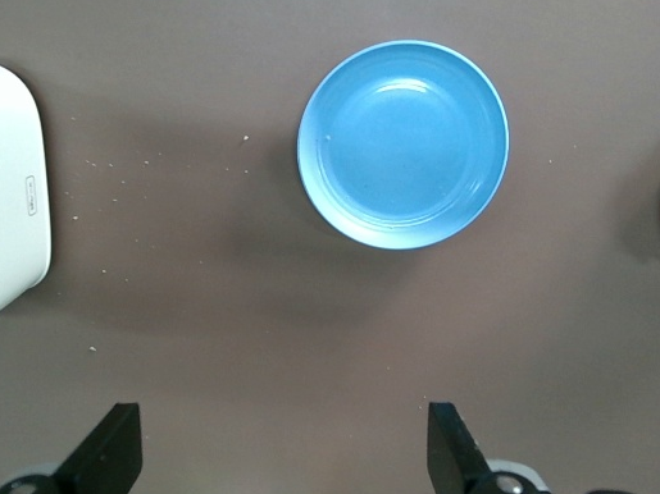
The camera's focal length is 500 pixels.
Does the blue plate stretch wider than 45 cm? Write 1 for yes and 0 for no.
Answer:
0
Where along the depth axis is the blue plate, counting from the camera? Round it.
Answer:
about 48 cm
